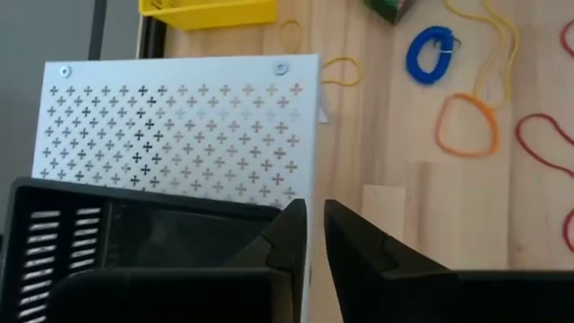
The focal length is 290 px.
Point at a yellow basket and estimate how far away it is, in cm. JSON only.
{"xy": [188, 14], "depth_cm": 31.6}
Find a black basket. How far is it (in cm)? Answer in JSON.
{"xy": [82, 228], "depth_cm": 22.1}
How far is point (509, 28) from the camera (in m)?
0.282
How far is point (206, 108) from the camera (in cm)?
19.4
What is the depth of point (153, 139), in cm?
20.1
